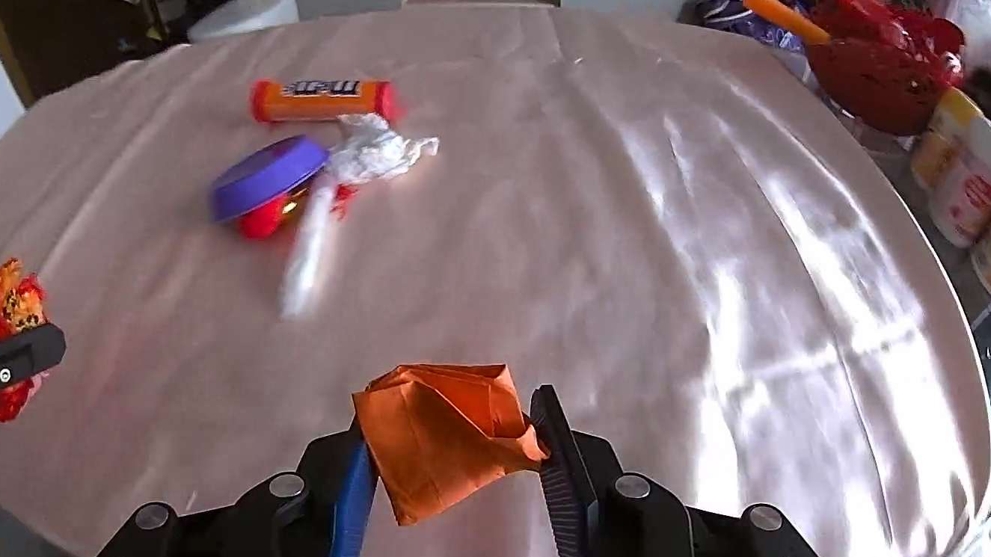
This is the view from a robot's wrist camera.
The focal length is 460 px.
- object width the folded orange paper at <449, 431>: 3.3 cm
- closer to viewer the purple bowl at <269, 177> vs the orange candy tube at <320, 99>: The purple bowl
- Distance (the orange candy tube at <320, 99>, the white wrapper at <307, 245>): 12.0 cm
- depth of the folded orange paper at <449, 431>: 9.1 cm
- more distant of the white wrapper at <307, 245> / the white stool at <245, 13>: The white stool
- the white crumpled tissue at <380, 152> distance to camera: 23.6 cm
